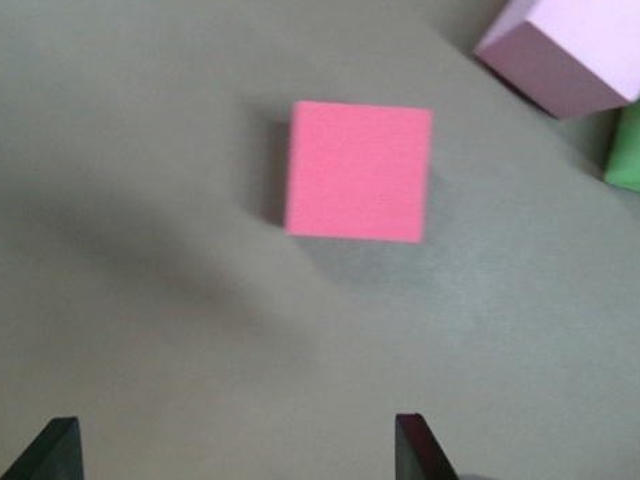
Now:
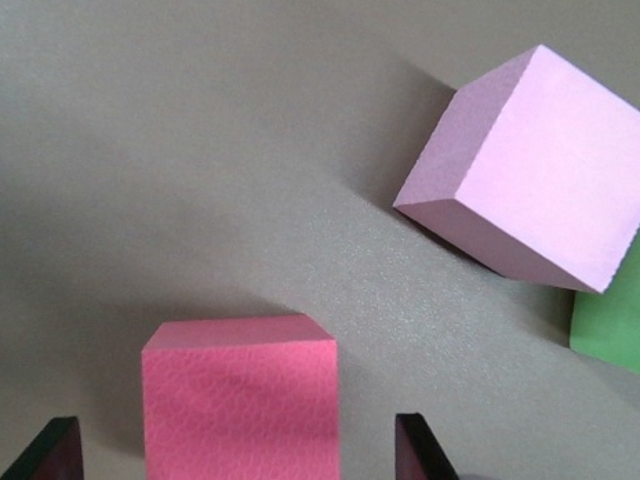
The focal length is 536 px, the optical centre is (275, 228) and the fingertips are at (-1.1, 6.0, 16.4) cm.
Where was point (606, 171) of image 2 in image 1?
out of view
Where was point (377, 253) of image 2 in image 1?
[457, 90]
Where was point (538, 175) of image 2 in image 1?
[594, 8]
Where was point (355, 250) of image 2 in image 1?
[440, 86]
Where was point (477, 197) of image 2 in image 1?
[545, 21]
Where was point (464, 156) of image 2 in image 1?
out of view
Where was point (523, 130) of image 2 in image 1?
out of view
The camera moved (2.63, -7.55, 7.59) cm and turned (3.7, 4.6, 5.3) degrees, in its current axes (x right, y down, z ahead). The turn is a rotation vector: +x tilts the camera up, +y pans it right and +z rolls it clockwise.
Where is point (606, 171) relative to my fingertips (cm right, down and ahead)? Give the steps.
Same point in image 1: out of view, so can't triangulate
Depth ~ 17.5 cm
Right of the camera = (x - centre x) * depth / focal length = (606 - 275) * 17.5 / 536 = 10.8 cm
Down from the camera = (y - centre y) * depth / focal length = (171 - 228) * 17.5 / 536 = -1.9 cm
Offset = (right, down, depth) - fingertips = (10.8, -1.9, 17.5) - (-1.1, 6.0, 16.4) = (11.9, -7.9, 1.1) cm
Is that point where the fingertips would close? no
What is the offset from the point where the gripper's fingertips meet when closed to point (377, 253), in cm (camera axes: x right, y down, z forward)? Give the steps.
Same point in image 1: (457, 90)
Lens distortion: small
With the camera's turn undone = (457, 90) rotated by (-3.7, -4.6, -5.3) degrees = (397, 115)
Shift in y = 115 - 253 = -138 px
Pixels from centre = 115 - 228 = -113 px
Depth = (focal length * move down - pixels from centre * move ahead) / shift = (536 * (-7.55) - (-113) * 7.59) / (-138) = (-4046.8 - (-857.67)) / (-138) = -3189.13 / (-138) = 23.1 cm
Right of the camera = (x - centre x) * depth / focal length = (377 - 275) * 23.1 / 536 = 4.4 cm
Down from the camera = (y - centre y) * depth / focal length = (253 - 228) * 23.1 / 536 = 1.1 cm
Offset = (right, down, depth) - fingertips = (4.4, 1.1, 23.1) - (-1.1, 6.0, 16.4) = (5.5, -4.9, 6.7) cm
Is that point where the fingertips would close? no
